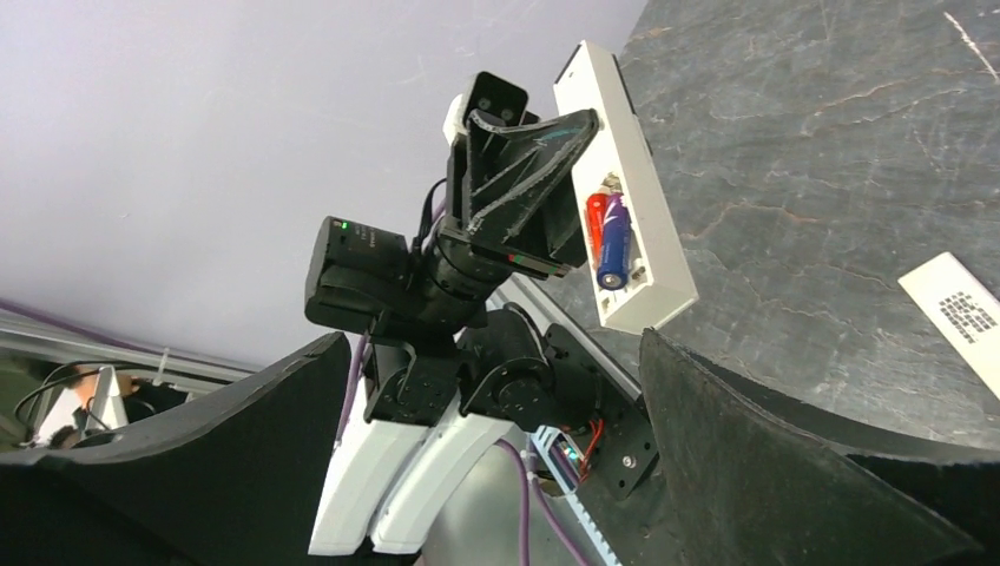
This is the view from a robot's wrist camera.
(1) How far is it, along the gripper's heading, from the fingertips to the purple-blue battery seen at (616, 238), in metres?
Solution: 0.045 m along the approach axis.
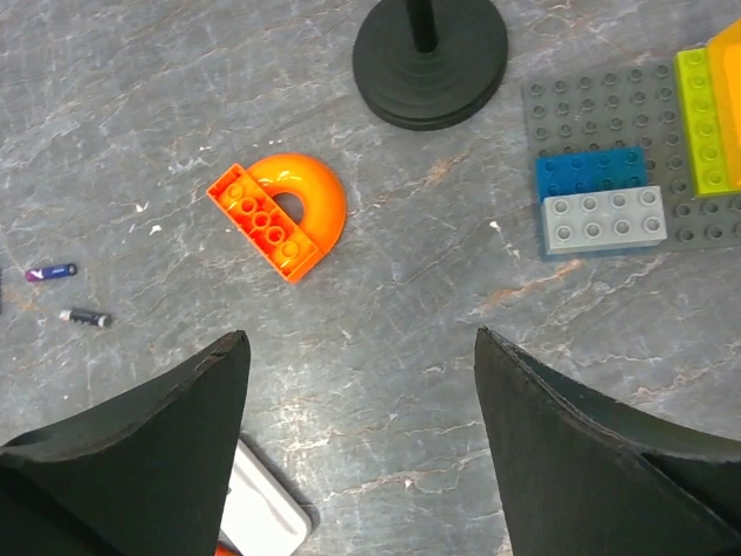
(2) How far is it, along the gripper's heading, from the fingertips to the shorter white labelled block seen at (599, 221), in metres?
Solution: 0.133 m along the approach axis.
